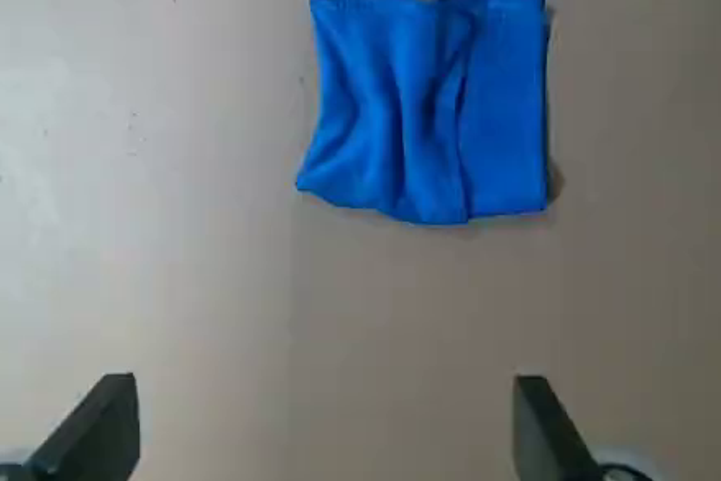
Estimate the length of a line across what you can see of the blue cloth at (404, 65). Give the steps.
Actual size: about 14.2 cm
Edges: (319, 62), (544, 72)
Size in pixels = sqrt((544 - 319)^2 + (72 - 62)^2) = 225 px
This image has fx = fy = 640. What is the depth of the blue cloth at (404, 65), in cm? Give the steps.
Depth = focal length * actual size / size in pixels = 640 * 14.2 / 225 = 40.4 cm
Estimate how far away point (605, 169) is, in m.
0.421
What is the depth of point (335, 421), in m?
0.475
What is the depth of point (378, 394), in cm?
46.9
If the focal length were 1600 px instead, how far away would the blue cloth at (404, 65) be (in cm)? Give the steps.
Depth = focal length * actual size / size in pixels = 1600 * 14.2 / 225 = 101.0 cm
